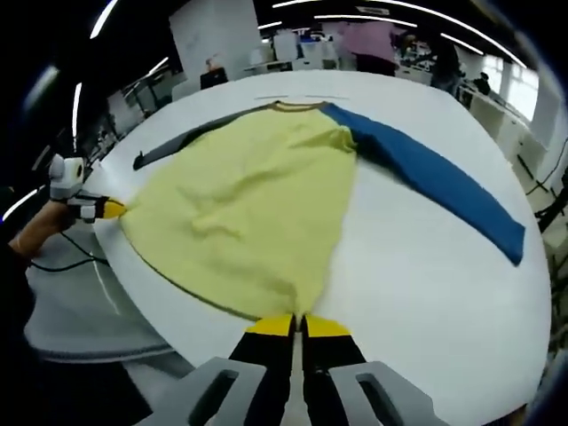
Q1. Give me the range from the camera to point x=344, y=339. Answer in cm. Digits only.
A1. 7.6

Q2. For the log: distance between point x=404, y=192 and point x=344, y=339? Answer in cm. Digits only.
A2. 16.7

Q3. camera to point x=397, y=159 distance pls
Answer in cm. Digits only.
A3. 19.6

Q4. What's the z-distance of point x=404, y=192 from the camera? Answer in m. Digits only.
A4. 0.177

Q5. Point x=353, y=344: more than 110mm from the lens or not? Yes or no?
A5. No.

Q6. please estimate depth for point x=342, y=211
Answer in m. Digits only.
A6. 0.173

